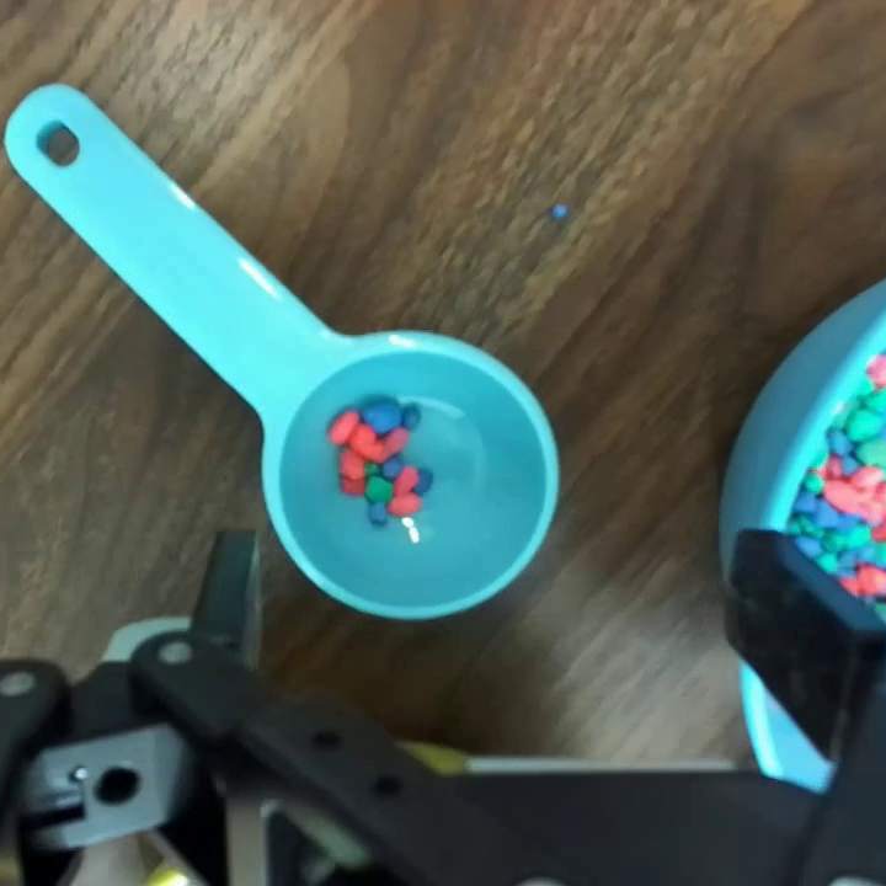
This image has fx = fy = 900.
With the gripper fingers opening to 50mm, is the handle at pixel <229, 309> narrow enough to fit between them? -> yep
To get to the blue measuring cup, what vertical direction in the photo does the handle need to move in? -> down
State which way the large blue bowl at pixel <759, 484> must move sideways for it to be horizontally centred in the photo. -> left
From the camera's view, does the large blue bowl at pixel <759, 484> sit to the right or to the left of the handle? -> right
